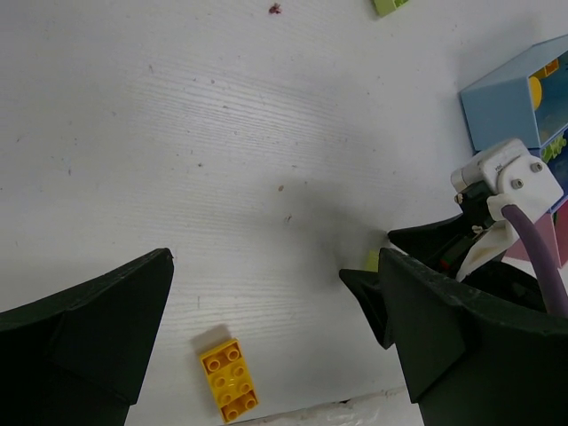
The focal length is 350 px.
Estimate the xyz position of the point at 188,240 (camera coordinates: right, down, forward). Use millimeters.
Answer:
(-74, 17, 263)

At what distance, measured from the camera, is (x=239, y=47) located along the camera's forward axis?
0.867 ft

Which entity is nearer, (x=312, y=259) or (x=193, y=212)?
(x=193, y=212)

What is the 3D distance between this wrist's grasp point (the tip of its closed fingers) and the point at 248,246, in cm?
13.9

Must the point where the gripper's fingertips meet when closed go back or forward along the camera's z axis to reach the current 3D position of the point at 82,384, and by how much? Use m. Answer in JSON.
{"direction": "back", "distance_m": 0.062}

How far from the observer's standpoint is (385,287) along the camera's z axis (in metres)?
0.142

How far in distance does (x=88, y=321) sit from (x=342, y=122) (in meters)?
0.273

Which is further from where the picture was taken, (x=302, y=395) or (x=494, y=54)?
(x=494, y=54)

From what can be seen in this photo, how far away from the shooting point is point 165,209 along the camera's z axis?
25.3 centimetres

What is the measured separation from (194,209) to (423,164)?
248mm

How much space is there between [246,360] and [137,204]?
6.26 inches

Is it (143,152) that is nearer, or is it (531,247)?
(531,247)

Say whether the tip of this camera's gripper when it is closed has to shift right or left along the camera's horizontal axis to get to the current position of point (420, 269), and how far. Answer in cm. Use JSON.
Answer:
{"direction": "right", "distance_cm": 5.0}

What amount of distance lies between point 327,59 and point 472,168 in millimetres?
173

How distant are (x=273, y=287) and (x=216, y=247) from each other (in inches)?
2.53

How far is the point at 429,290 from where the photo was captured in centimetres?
9.7

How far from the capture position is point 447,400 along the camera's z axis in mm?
88

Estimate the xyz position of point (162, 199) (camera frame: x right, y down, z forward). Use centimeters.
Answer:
(-9.0, -1.4, 25.1)

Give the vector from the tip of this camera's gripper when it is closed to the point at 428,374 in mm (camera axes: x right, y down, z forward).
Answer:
(47, 29, -50)

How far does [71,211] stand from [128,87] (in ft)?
0.298

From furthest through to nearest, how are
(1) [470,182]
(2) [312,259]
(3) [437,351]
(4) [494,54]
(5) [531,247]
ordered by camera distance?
(4) [494,54] → (2) [312,259] → (1) [470,182] → (5) [531,247] → (3) [437,351]

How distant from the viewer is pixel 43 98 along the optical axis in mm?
211

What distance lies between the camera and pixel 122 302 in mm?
108

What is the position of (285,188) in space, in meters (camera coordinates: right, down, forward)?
(-0.001, -0.025, 0.296)

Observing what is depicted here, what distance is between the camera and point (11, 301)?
0.215 meters

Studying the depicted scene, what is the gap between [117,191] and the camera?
236mm

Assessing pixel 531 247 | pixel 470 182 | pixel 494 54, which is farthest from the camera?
pixel 494 54
